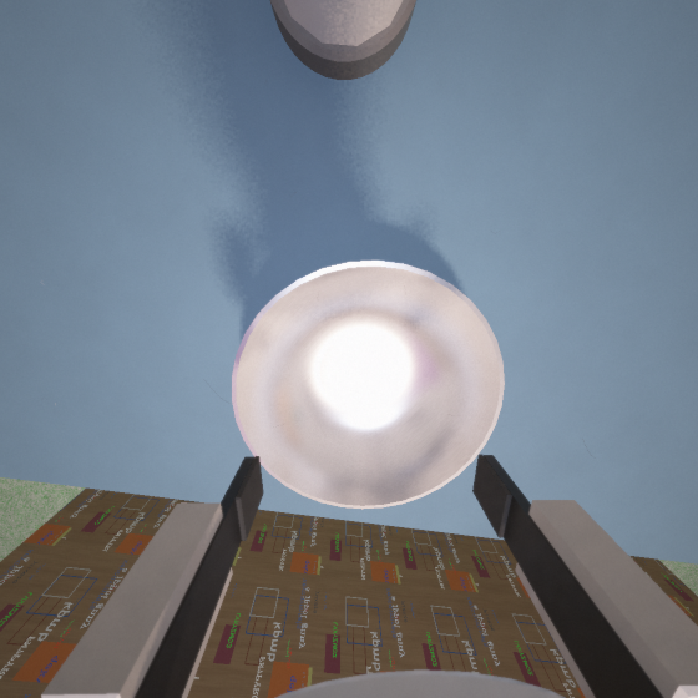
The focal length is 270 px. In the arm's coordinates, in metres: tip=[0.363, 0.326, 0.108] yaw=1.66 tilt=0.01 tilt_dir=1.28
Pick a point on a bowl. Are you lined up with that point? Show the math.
Bowl: at (368, 384)
Going straight down, the gripper lands at: (357, 376)
Error right in the picture ≈ 0.010 m
Error up in the picture ≈ -0.007 m
Picture right, in the arm's axes = (cos(yaw), sin(yaw)) = (cos(1.66), sin(1.66)) = (-0.089, 0.996)
Picture up, in the arm's axes = (-sin(yaw), cos(yaw)) = (-0.996, -0.089)
Move = error right × picture right + error up × picture up = 0.010 × (-0.089, 0.996) + (-0.007) × (-0.996, -0.089) = (0.006, 0.011) m
Target = tip + move = (0.363, 0.326) + (0.006, 0.011) = (0.369, 0.337) m
Distance to move = √(0.006² + 0.011²) = 0.013 m
Lined up (within 0.02 m)? 0.013 < 0.02, so yes
